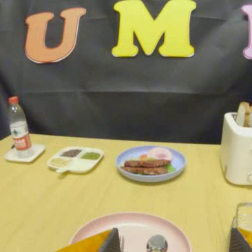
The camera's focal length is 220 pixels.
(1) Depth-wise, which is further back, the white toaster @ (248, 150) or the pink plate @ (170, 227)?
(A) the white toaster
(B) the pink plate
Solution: A
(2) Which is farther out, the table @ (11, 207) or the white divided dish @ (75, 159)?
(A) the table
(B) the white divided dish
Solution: B
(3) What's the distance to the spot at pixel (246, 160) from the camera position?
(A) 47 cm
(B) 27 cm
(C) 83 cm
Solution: A
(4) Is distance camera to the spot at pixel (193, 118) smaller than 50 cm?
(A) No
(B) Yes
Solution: A
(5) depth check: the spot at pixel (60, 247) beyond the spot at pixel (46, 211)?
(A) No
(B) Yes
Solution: A
